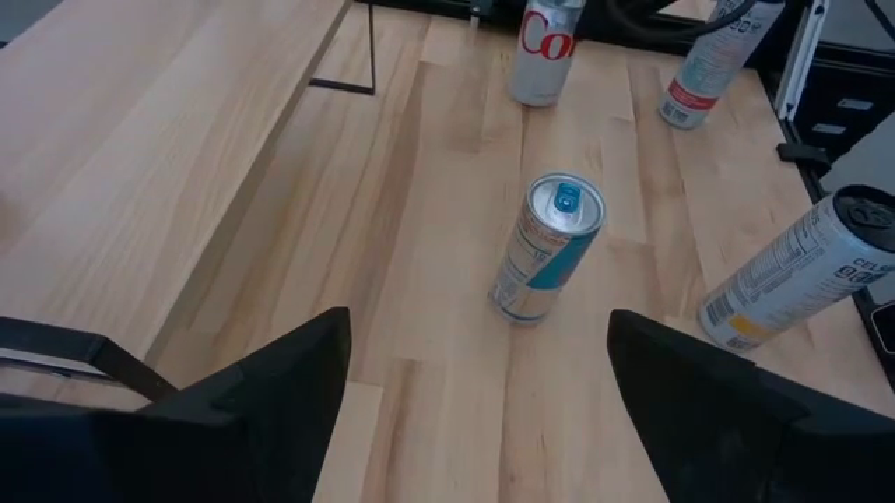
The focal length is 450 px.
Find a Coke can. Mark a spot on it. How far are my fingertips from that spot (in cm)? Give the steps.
Where the fingertips would meet: pixel (492, 335), depth ≈ 11.0 cm
Coke can: pixel (546, 49), depth ≈ 48.5 cm
Forward = object depth − fingertip depth = 48.5 − 11.0 = 37.5 cm
Right of the fingertips ≈ 9.3 cm
Down from the fingertips ≈ -24.1 cm
Total distance = √(forward² + right² + down²) = √(37.5² + 9.3² + (-24.1)²) = 45.5 cm
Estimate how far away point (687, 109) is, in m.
0.535
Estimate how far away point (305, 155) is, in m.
0.473
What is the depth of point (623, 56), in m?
0.633
